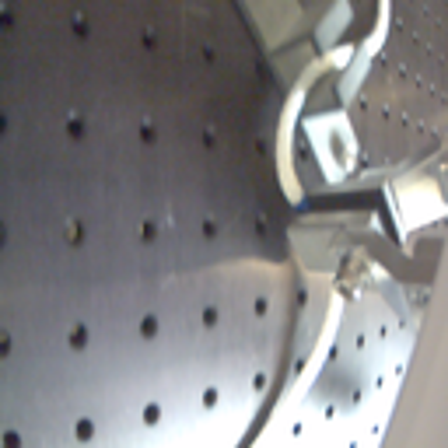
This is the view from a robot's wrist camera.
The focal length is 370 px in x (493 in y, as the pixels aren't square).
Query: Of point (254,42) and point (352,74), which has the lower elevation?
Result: It's point (254,42).
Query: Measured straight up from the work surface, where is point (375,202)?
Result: Its height is 4.6 centimeters.
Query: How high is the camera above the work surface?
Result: It's 11.5 centimeters up.
